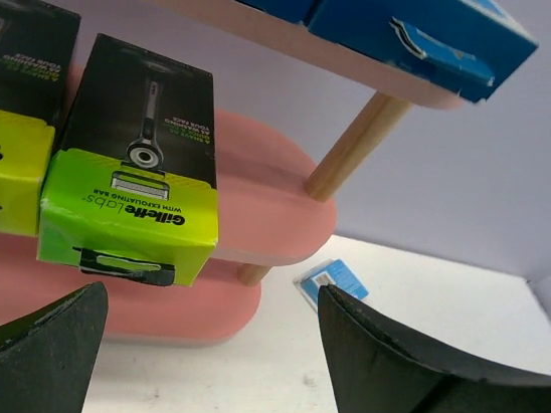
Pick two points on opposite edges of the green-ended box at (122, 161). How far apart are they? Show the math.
Physical size ≈ 9.6 cm
Endpoints: (60, 144), (215, 187)
Apparent size = √((215 - 60)² + (187 - 144)²) = 161 px
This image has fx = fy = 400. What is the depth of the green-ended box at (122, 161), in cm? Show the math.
Distance from the camera = focal length · physical size / apparent size = 400 · 9.6 / 161 = 23.9 cm
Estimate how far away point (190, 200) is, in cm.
24.5
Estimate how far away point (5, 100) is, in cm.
22.7
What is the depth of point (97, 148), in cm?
23.7
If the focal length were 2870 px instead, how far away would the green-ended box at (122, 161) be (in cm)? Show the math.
Distance from the camera = focal length · physical size / apparent size = 2870 · 9.6 / 161 = 171.1 cm
